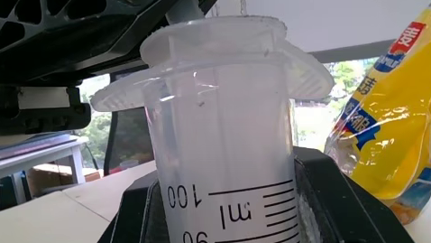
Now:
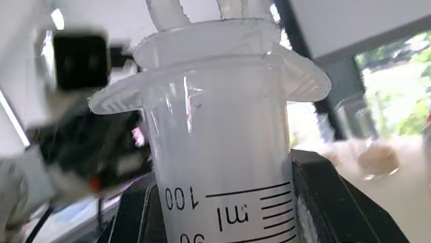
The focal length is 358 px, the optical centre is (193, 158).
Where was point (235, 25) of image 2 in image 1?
moved
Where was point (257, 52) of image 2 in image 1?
moved
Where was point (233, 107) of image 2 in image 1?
moved
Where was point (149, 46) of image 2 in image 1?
moved
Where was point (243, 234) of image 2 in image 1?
moved
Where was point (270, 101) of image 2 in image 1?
moved
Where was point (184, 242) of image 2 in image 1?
moved
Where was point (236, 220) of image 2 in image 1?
moved
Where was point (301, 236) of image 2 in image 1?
on the gripper
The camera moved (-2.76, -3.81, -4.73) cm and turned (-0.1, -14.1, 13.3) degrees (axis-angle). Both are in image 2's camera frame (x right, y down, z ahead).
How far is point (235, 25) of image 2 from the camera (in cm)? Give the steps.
Match in image 1: it moved, so can't triangulate
Depth ≈ 7.8 cm
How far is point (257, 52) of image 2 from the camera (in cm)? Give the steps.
Match in image 1: it moved, so can't triangulate
Depth ≈ 7.9 cm
